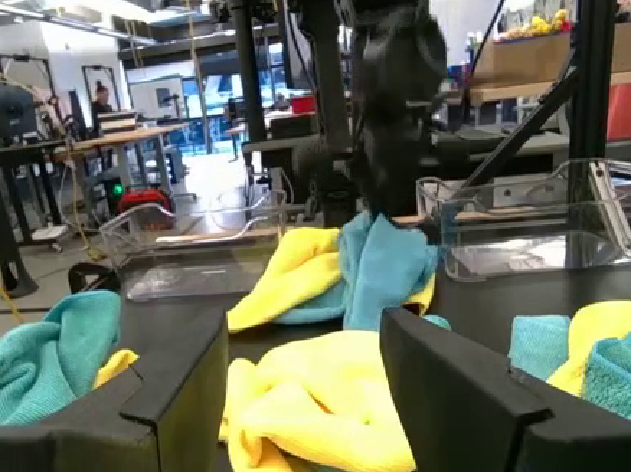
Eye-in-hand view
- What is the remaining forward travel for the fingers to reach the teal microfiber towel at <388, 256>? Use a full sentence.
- Along the tool axis, the teal microfiber towel at <388, 256> sits beyond the tool tip by 32.3 centimetres.
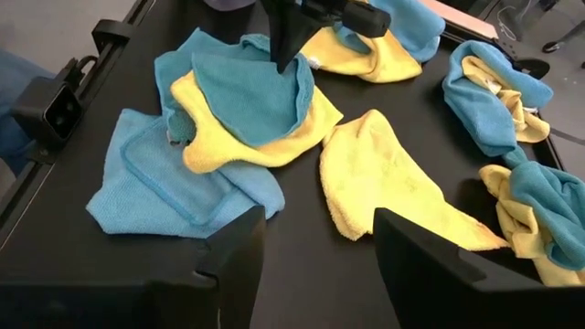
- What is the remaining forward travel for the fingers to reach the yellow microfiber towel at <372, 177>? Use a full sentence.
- Along the tool axis, the yellow microfiber towel at <372, 177> sits beyond the tool tip by 25.8 centimetres.
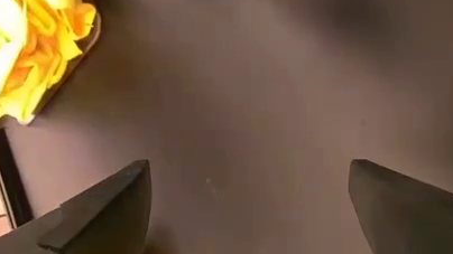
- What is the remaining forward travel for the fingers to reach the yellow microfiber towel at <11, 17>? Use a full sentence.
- Along the tool axis, the yellow microfiber towel at <11, 17> sits beyond the tool tip by 32.0 centimetres.
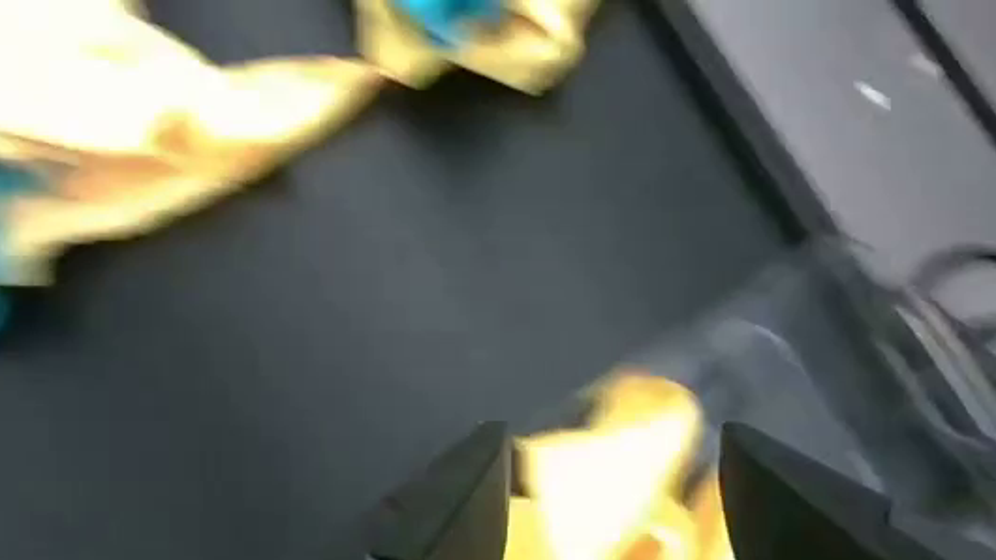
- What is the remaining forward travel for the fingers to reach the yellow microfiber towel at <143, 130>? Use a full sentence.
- Along the tool axis, the yellow microfiber towel at <143, 130> sits beyond the tool tip by 23.3 centimetres.
